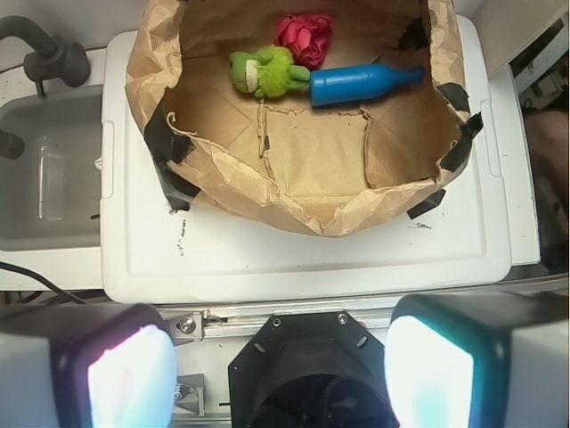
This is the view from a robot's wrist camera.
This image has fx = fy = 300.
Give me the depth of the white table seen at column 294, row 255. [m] Roughly 0.287 meters.
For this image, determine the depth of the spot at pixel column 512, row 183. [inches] Roughly 11.6 inches.
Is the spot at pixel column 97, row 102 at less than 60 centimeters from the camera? Yes.
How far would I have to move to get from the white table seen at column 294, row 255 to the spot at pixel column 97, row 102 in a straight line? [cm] Roughly 27.5 centimeters.
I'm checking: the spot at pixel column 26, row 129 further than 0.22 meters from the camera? Yes.
